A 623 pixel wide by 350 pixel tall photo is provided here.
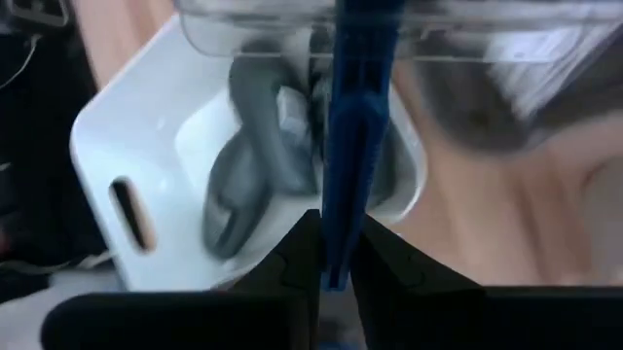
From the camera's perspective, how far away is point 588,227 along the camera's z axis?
16.3 centimetres

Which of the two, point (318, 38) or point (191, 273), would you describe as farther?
point (191, 273)

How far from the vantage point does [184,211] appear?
0.819 ft

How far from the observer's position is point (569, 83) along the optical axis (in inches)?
5.67

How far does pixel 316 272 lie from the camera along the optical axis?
0.071m

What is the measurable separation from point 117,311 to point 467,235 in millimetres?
193

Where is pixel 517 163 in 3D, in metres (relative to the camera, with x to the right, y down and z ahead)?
(0.115, -0.005, 0.174)

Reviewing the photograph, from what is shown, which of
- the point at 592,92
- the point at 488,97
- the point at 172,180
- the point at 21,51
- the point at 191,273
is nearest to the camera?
the point at 592,92

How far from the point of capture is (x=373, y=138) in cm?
5.9

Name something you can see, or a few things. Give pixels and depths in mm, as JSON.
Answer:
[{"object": "white tray", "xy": [146, 146], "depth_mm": 247}]

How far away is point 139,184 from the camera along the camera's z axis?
23.1 centimetres

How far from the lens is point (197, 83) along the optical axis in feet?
0.728

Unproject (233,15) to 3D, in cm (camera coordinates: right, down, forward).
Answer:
(-4.2, -8.8, 17.5)

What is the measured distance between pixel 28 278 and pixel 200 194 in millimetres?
610

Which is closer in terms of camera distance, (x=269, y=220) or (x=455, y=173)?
(x=455, y=173)

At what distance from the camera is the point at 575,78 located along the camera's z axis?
0.470 feet

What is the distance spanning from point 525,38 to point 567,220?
9.8cm

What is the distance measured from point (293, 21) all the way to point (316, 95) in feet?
0.184
